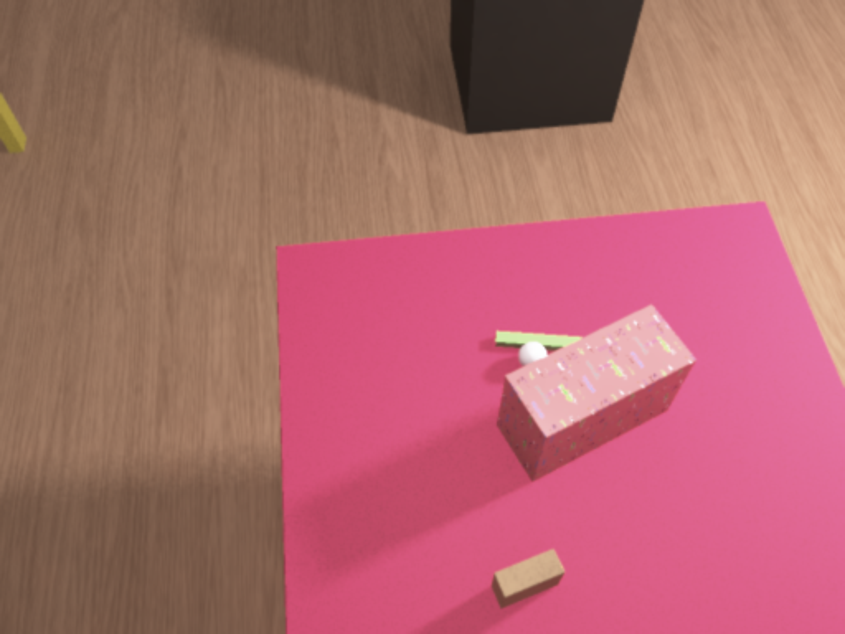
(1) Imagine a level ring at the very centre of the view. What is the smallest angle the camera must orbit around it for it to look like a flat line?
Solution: 58°
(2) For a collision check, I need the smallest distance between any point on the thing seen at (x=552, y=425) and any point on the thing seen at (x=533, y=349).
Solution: 4 cm
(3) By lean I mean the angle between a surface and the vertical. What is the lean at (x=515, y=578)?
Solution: 90°
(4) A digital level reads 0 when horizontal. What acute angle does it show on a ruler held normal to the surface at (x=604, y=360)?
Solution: 90°
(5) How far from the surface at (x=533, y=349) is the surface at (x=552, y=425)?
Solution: 20 cm
